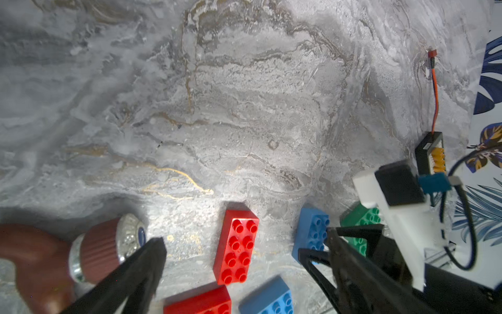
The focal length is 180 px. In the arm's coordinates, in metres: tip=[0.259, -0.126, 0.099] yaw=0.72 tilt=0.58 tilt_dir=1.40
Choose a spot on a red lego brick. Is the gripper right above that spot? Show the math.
Red lego brick: pixel (239, 229)
Spot straight below the gripper: (206, 193)
Gap right in the picture ≈ 0.026 m
Gap up in the picture ≈ -0.032 m
Picture right, in the arm's axes = (cos(yaw), sin(yaw)) = (cos(0.72), sin(0.72)) = (0.752, 0.659)
Picture up, in the arm's axes = (-sin(yaw), cos(yaw)) = (-0.659, 0.752)
Move = gap right × picture right + gap up × picture up = 0.026 × (0.752, 0.659) + (-0.032) × (-0.659, 0.752) = (0.041, -0.007) m
Target = tip + move = (0.259, -0.126) + (0.041, -0.007) = (0.300, -0.133) m
Distance to move = √(0.041² + (-0.007)²) = 0.042 m
Lined up (within 0.02 m)? 0.042 ≥ 0.02, so no
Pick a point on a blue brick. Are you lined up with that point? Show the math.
Blue brick: pixel (271, 300)
Spot straight below the gripper: (206, 193)
Gap right in the picture ≈ 0.070 m
Gap up in the picture ≈ -0.133 m
Picture right, in the arm's axes = (cos(yaw), sin(yaw)) = (cos(0.72), sin(0.72)) = (0.752, 0.659)
Picture up, in the arm's axes = (-sin(yaw), cos(yaw)) = (-0.659, 0.752)
Move = gap right × picture right + gap up × picture up = 0.070 × (0.752, 0.659) + (-0.133) × (-0.659, 0.752) = (0.140, -0.054) m
Target = tip + move = (0.259, -0.126) + (0.140, -0.054) = (0.399, -0.180) m
Distance to move = √(0.140² + (-0.054)²) = 0.150 m
Lined up (within 0.02 m)? 0.150 ≥ 0.02, so no
